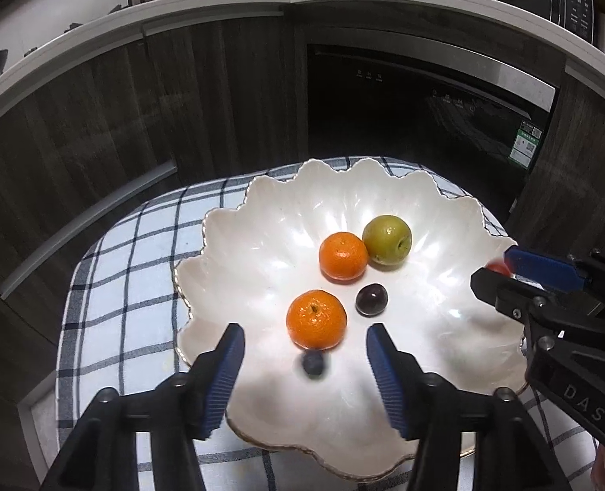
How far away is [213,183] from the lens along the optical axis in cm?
37.4

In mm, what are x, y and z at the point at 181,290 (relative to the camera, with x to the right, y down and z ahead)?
(-86, 31, 172)

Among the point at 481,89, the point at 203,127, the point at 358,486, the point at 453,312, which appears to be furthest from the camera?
the point at 203,127

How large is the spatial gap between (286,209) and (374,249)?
96mm

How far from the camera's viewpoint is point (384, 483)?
12.4 centimetres

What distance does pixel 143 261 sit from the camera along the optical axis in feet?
0.88

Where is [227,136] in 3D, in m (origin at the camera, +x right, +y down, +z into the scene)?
(-0.193, -0.284, 0.627)

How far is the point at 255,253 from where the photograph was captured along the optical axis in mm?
245

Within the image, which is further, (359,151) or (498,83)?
(359,151)

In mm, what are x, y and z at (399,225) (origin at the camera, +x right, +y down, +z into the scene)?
(88, -19, 229)

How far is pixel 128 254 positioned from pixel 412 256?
33.0 cm

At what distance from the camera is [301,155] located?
2.754ft

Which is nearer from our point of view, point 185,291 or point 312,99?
point 185,291

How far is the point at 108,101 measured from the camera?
36.1cm

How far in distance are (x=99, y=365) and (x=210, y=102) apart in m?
0.58

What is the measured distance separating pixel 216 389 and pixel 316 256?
197 mm

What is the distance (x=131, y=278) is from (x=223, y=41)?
1.778ft

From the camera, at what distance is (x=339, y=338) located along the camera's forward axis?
0.616 ft

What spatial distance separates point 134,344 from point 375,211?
281 millimetres

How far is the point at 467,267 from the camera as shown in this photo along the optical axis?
0.22 metres

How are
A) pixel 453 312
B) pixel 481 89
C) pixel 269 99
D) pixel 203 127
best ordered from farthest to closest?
pixel 269 99 > pixel 203 127 > pixel 481 89 > pixel 453 312

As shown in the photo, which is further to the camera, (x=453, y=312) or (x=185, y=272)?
(x=453, y=312)

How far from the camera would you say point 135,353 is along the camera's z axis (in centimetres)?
19.4
